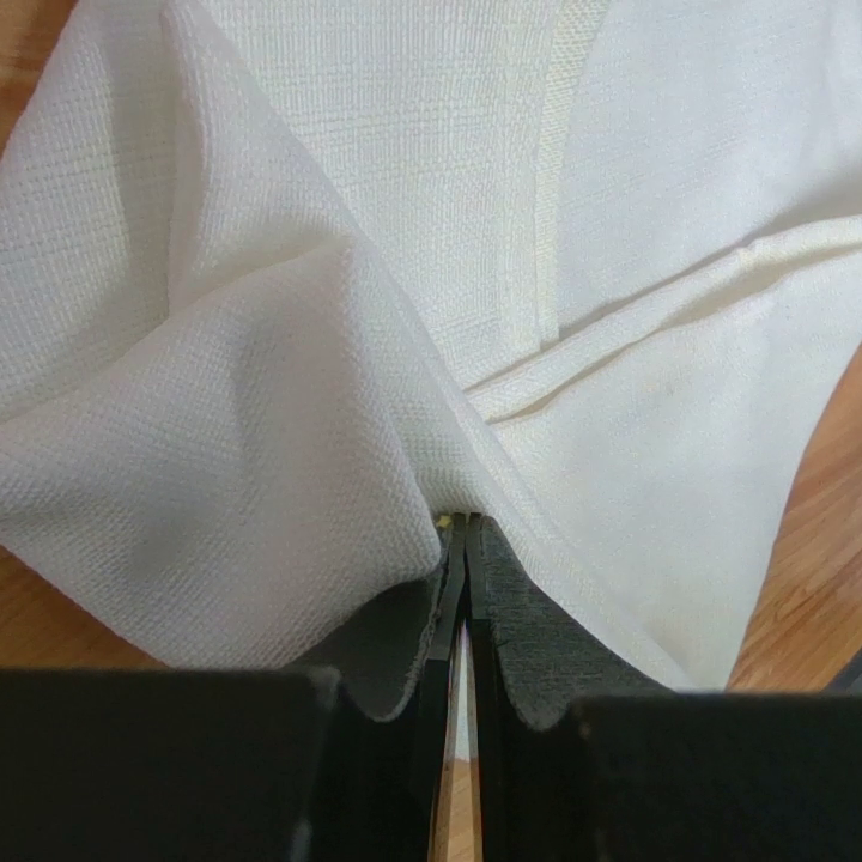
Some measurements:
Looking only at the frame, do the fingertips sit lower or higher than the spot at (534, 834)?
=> Higher.
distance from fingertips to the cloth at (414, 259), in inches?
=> 2.1 inches.
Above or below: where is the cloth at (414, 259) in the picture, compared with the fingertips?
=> Above.
